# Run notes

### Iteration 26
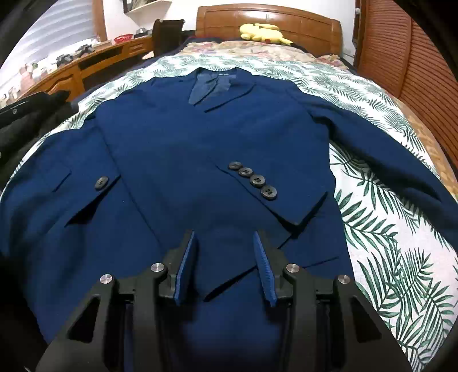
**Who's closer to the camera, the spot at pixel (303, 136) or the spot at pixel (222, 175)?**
The spot at pixel (222, 175)


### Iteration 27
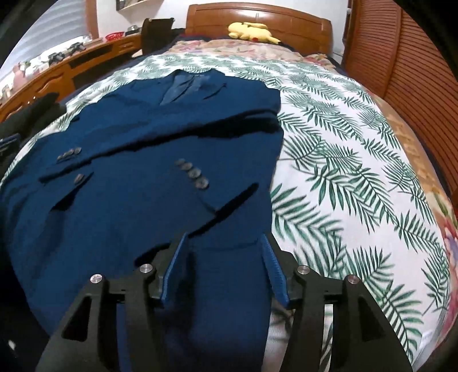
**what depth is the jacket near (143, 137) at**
Approximately 21.3 centimetres

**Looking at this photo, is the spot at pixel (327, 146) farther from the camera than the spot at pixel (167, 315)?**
Yes

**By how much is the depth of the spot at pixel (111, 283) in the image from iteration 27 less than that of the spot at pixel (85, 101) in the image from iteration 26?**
40.8 centimetres

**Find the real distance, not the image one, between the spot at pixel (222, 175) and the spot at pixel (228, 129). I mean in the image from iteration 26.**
Approximately 9.4 centimetres

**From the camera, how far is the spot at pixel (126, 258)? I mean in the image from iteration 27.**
Approximately 11.6 centimetres

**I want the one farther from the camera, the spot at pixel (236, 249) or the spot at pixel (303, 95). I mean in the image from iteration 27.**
The spot at pixel (303, 95)

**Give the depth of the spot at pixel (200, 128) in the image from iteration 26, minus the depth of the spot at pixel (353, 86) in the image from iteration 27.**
-19.4 centimetres

